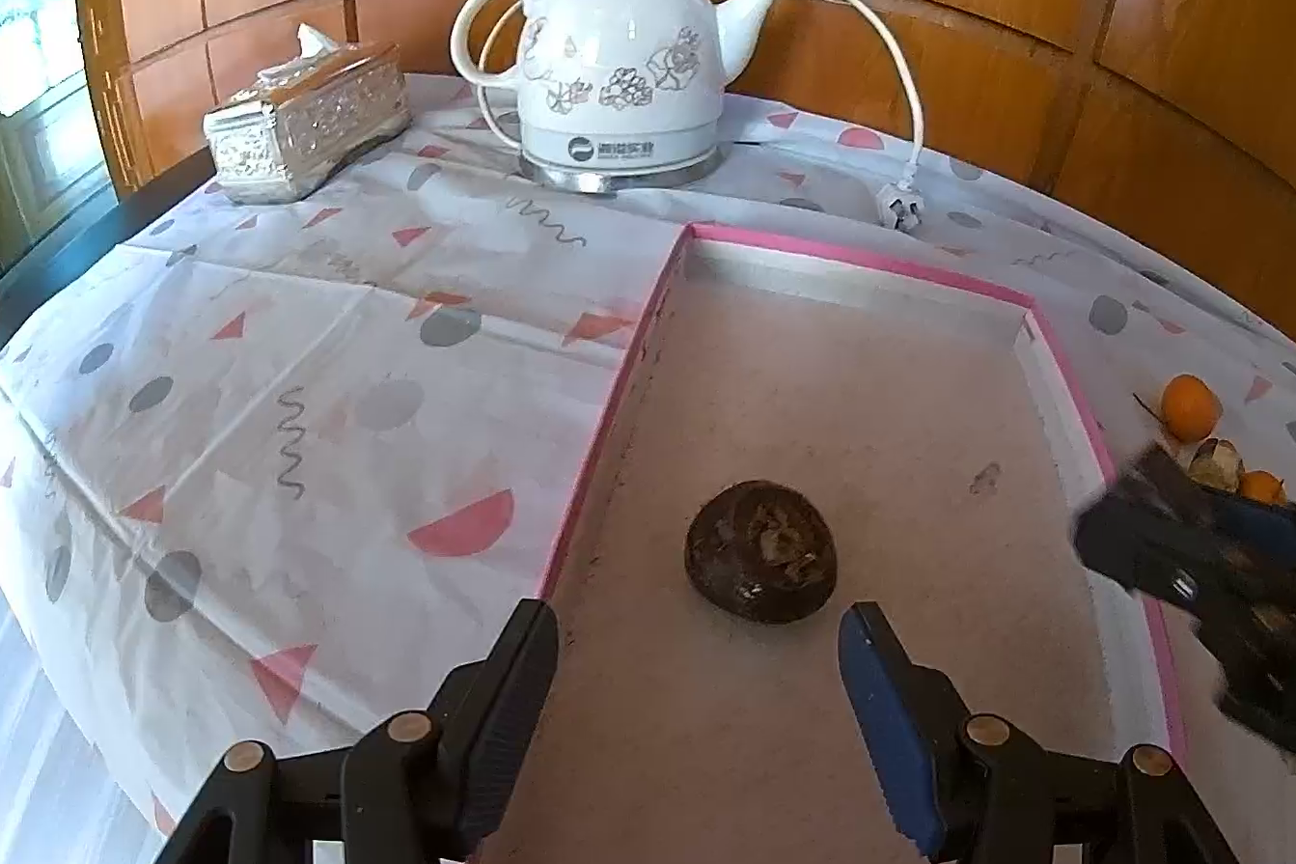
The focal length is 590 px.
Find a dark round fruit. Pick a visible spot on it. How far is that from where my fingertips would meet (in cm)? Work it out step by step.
Where the fingertips would meet: at (693, 607), depth: about 13.1 cm
Dark round fruit: at (757, 549), depth: about 15.9 cm
Forward = object depth - fingertip depth = 15.9 - 13.1 = 2.8 cm
Right of the fingertips: about 1.7 cm
Down from the fingertips: about -0.8 cm
Distance = sqrt(forward^2 + right^2 + down^2) = sqrt(2.8^2 + 1.7^2 + (-0.8)^2) = 3.4 cm
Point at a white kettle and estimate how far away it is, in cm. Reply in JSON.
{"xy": [628, 57], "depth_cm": 30.0}
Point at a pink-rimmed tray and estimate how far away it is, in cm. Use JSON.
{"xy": [698, 854], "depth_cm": 12.3}
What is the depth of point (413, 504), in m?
0.188
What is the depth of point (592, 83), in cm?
30.9
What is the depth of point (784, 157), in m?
0.429
